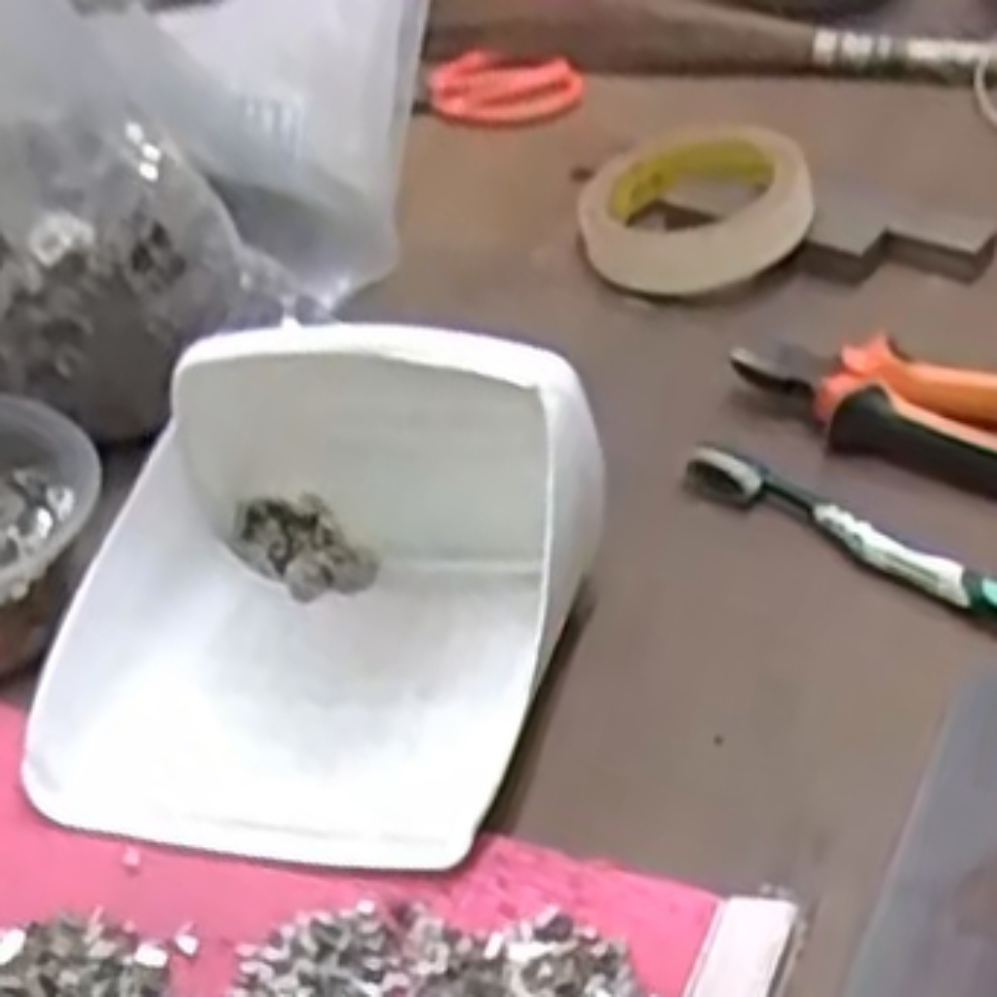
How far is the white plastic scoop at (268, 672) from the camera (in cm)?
56.2
